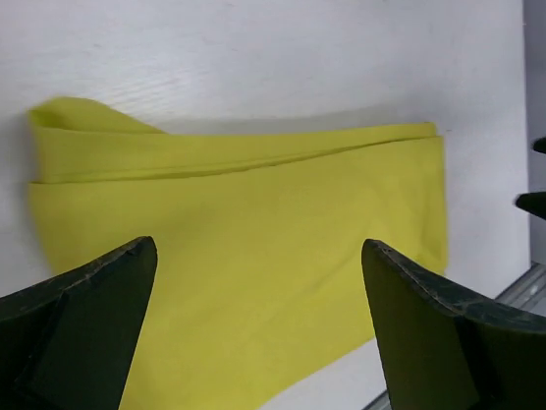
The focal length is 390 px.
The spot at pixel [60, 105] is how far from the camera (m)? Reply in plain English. In camera coordinates, the spot at pixel [60, 105] has a depth of 0.243 m.
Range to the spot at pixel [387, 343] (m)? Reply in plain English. From the viewpoint of this photo, the spot at pixel [387, 343] is 0.118 m away.
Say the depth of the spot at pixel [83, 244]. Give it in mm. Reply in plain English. From where the picture was taken, the spot at pixel [83, 244] is about 258 mm away.
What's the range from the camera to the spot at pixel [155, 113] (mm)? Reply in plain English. From where the picture was taken, the spot at pixel [155, 113] is about 293 mm away.
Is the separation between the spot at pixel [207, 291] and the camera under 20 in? Yes
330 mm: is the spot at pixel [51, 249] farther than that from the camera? No
